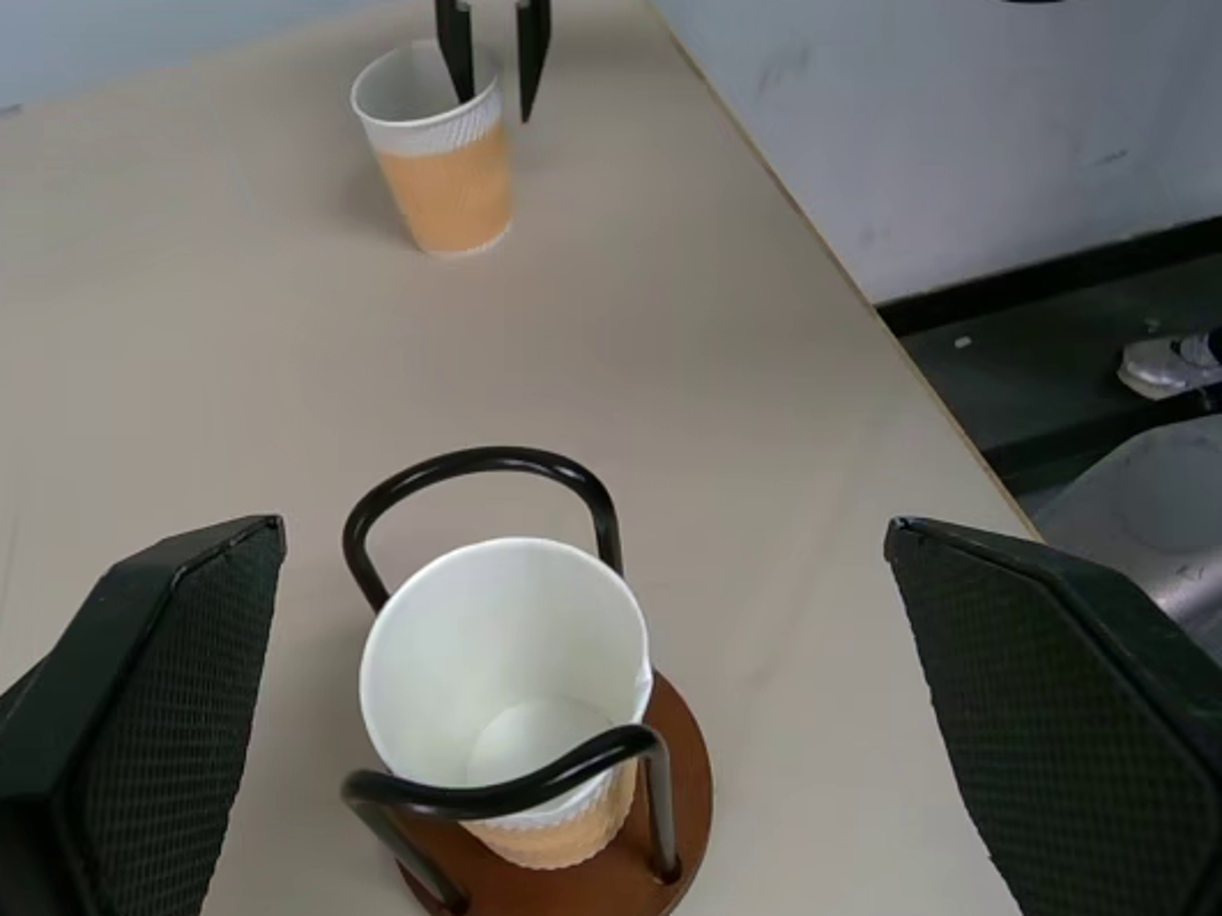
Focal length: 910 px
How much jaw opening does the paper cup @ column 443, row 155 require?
5.9 cm

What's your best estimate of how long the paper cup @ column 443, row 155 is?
10.6 cm

